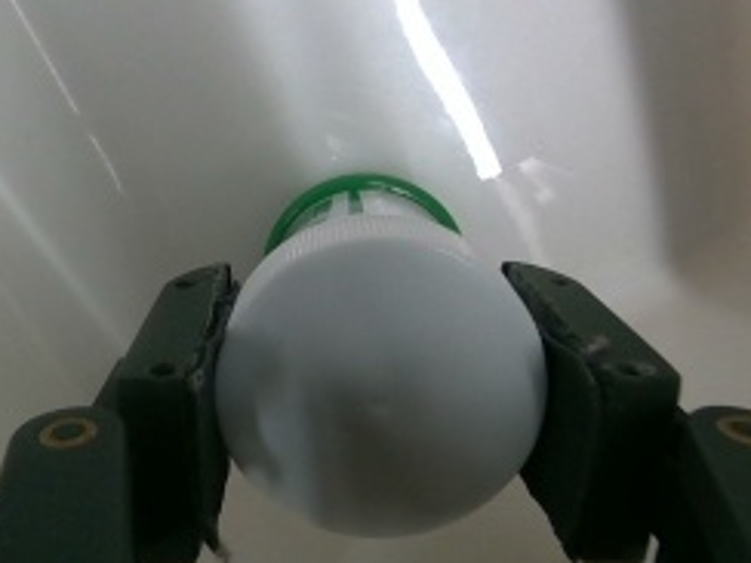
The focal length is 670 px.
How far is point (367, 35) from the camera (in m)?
0.12
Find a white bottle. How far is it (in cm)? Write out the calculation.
Pixel: (386, 389)
Opposite edges: (305, 514), (458, 236)
Span in the image = sqrt((458 - 305)^2 + (514 - 236)^2) = 317 px
Physical span ≈ 4.0 cm
Depth = focal length * physical span / span in the image = 670 * 4.0 / 317 = 8.5 cm
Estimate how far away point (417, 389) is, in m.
0.08
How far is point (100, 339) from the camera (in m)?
0.14
